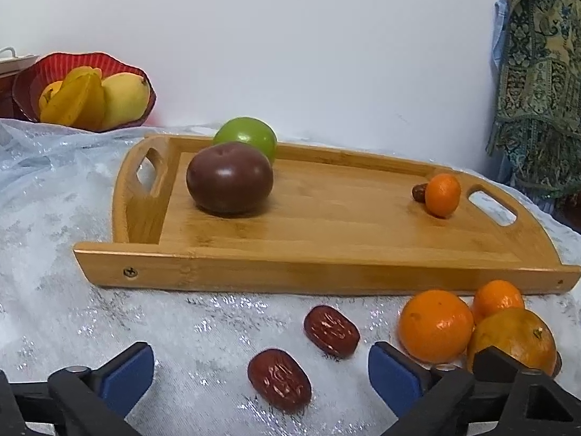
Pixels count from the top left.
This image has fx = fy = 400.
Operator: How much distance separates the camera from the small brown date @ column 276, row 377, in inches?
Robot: The small brown date @ column 276, row 377 sits about 6.4 inches away.
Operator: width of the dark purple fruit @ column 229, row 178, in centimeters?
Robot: Maybe 6.4 centimeters.
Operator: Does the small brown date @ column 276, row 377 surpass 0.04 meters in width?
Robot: No.
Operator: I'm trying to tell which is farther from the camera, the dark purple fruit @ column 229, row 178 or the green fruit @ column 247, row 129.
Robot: The green fruit is the more distant one.
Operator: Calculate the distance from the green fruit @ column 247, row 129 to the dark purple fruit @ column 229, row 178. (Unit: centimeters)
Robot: It's about 8.0 centimeters.
